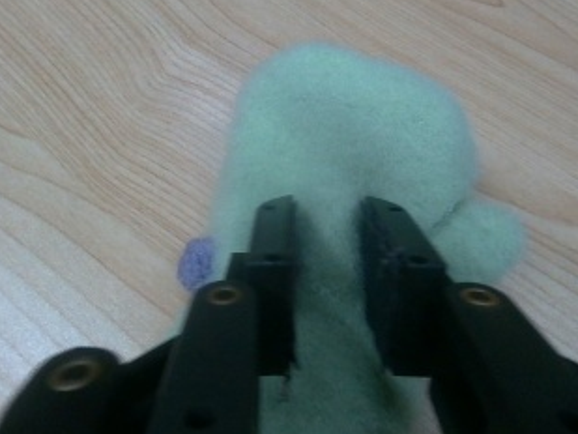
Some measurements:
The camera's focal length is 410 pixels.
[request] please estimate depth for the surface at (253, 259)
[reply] 0.071 m, roughly.
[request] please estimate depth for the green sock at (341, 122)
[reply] 0.095 m, roughly.
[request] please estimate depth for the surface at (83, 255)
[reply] 0.117 m, roughly.
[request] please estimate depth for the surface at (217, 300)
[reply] 0.067 m, roughly.
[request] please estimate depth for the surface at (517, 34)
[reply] 0.152 m, roughly.
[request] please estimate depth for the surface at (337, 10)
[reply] 0.155 m, roughly.
